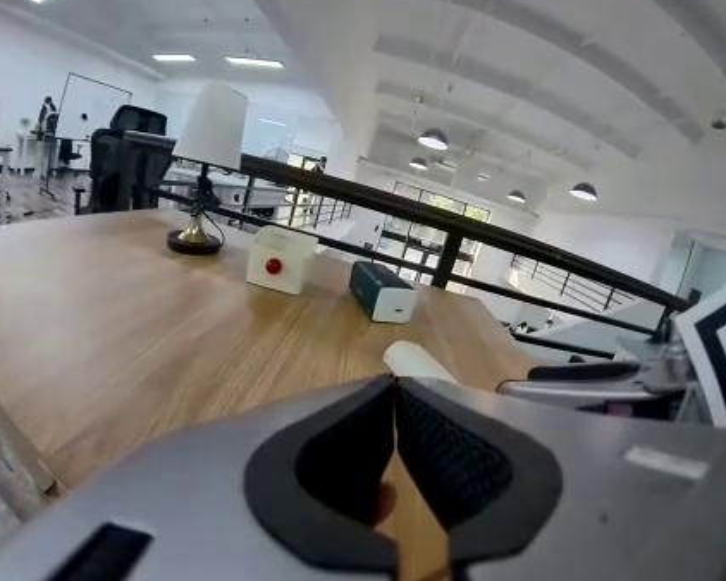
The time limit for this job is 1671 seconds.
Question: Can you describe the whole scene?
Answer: A wooden table with a small lamp and a couple of boxes stands beside a black railing, with a gripper in the foreground. Behind it is a bright, white-walled indoor space with office chairs, a whiteboard and dome-shaped hanging lamps.

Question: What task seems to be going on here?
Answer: Handling objects on a table

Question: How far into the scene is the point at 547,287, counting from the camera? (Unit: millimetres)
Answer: 5021

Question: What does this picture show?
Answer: A gripper is held over a wooden table that has a lamp, a white box with a red dot and a dark box with a white end on it, in a bright open office.

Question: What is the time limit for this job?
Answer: The time limit is 1671 seconds.

